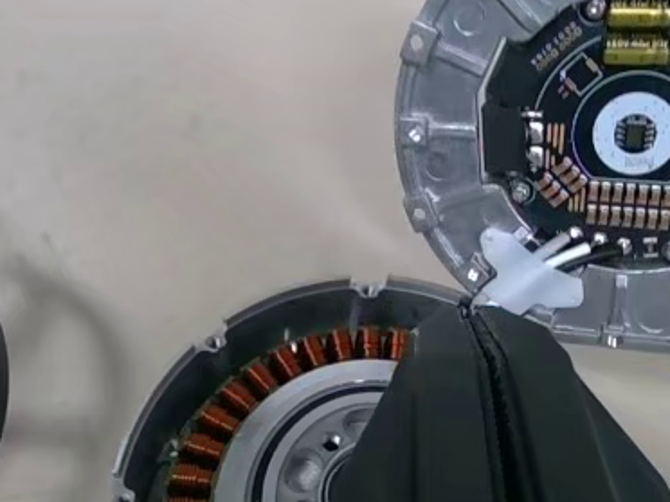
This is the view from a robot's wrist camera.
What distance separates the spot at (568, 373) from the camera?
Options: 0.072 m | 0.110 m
0.072 m
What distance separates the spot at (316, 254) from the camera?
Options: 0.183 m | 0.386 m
0.183 m
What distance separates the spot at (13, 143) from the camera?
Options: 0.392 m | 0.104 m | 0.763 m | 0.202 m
0.202 m
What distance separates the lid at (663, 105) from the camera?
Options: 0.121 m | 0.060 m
0.121 m
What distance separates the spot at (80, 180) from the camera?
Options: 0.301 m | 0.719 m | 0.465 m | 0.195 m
0.195 m
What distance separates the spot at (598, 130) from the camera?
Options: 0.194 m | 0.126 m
0.126 m
